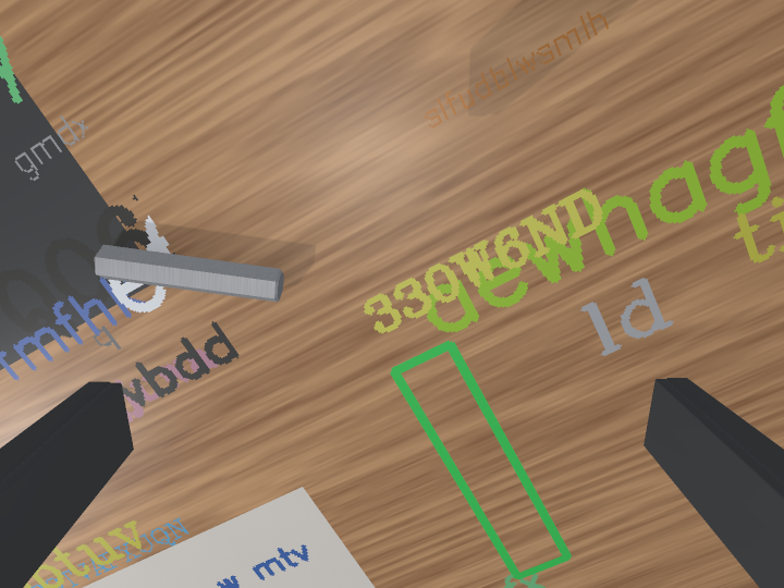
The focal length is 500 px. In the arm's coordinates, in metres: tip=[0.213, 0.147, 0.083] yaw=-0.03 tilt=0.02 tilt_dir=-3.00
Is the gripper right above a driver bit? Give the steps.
Driver bit: pixel (188, 272)
Where the gripper would land: (393, 308)
Error right in the picture ≈ -0.055 m
Error up in the picture ≈ 0.013 m
Picture right, in the arm's axes = (cos(yaw), sin(yaw)) = (cos(-0.03), sin(-0.03)) = (1.000, -0.030)
Picture up, in the arm's axes = (-sin(yaw), cos(yaw)) = (0.030, 1.000)
Move = error right × picture right + error up × picture up = -0.055 × (1.000, -0.030) + 0.013 × (0.030, 1.000) = (-0.055, 0.015) m
Goal = tip + move = (0.213, 0.147) + (-0.055, 0.015) = (0.158, 0.162) m
Length of the move = √((-0.055)² + 0.015²) = 0.057 m
Lined up (within 0.02 m)? 0.057 ≥ 0.02, so no
